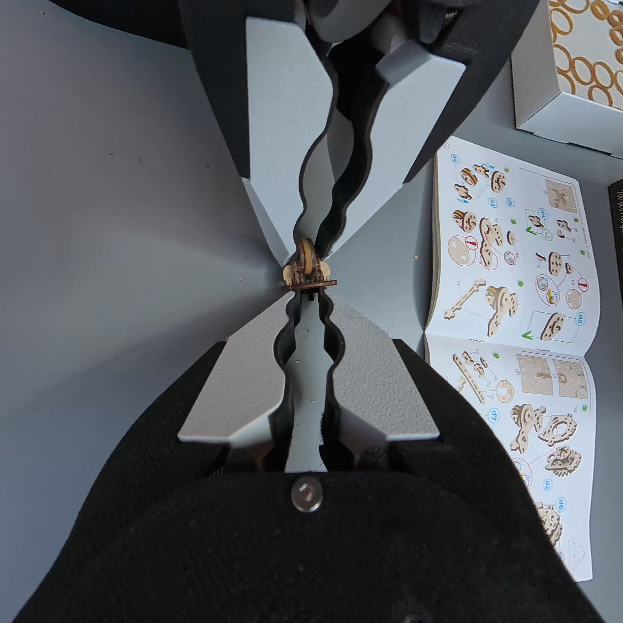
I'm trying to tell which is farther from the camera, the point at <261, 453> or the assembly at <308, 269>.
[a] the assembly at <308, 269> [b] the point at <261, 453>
a

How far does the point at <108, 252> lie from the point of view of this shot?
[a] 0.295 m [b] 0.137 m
b

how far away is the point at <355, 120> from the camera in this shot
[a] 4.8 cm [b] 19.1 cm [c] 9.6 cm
c

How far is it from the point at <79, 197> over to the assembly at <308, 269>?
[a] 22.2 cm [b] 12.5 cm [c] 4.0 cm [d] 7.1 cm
b

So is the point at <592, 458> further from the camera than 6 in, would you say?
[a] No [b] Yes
b

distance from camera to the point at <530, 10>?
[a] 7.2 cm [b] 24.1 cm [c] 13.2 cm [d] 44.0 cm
a

